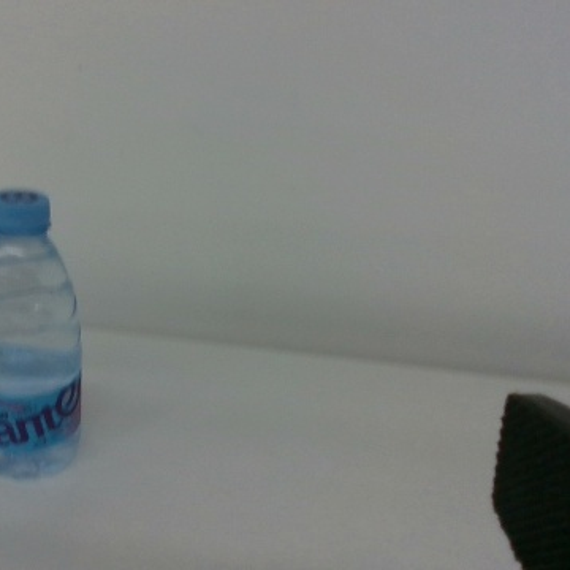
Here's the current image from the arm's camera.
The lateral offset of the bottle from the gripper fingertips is 0.095 metres left.
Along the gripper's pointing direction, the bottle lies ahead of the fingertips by 0.245 metres.
